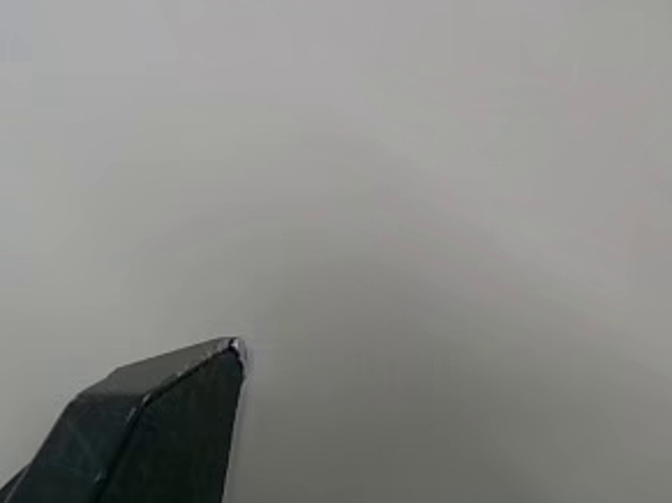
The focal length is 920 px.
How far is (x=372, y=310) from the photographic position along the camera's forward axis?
0.114 m

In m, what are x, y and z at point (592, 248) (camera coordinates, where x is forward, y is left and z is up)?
(0.114, -0.032, 0.001)

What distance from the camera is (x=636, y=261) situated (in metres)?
0.111

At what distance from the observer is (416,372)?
0.107 m

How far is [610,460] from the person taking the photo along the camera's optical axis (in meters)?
0.096

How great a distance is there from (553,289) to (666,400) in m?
0.020

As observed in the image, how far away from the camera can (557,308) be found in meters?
0.110

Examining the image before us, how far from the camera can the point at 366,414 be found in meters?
0.102

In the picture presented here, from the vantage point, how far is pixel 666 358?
10.2 centimetres

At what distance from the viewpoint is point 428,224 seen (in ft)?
0.402

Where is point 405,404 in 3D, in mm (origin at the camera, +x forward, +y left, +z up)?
(104, -8, -18)

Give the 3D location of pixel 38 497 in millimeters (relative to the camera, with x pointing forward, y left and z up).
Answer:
(68, 21, -18)

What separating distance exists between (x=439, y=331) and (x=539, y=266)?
0.60 inches

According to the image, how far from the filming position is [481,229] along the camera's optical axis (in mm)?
120
